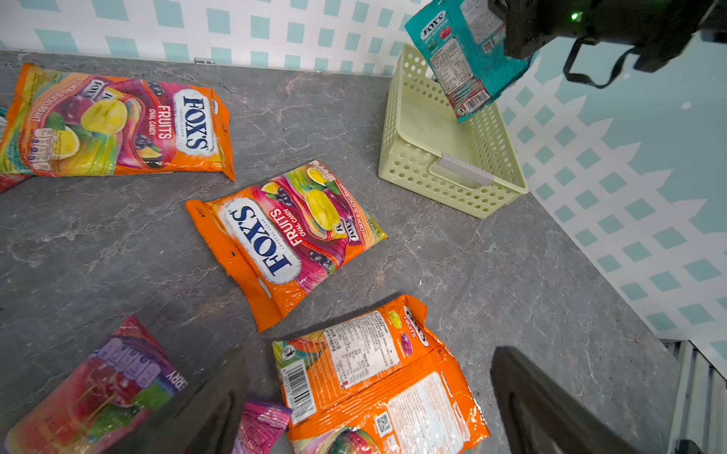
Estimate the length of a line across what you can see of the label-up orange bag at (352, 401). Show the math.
Real size ≈ 16.1 cm
Opposite edges: (291, 424), (458, 364)
Size in the image = √((458 − 291)² + (424 − 364)²) = 177 px
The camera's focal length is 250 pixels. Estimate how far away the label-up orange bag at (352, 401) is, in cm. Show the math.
Depth = focal length × real size ÷ size in the image = 250 × 16.1 ÷ 177 = 22.7 cm
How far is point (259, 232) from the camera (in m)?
0.250
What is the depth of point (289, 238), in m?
0.258
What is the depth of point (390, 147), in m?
0.344
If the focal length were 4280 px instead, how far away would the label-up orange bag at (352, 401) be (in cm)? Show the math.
Depth = focal length × real size ÷ size in the image = 4280 × 16.1 ÷ 177 = 389.3 cm
